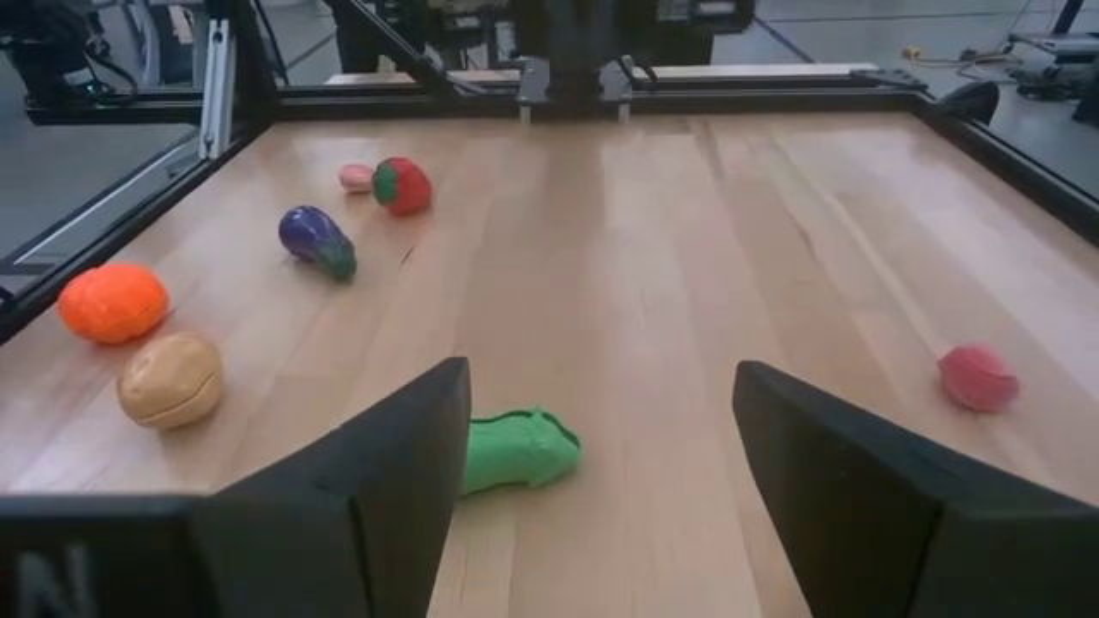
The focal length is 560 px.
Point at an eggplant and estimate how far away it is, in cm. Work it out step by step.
Position in the image: (315, 239)
Opposite edges: (303, 260), (337, 226)
Apparent size = sqrt((337 - 303)^2 + (260 - 226)^2) = 48 px
True size ≈ 3.5 cm
Distance from the camera = focal length * true size / apparent size = 560 * 3.5 / 48 = 40.8 cm
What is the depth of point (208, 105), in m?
0.576
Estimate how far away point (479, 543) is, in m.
0.228
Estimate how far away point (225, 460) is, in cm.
26.8
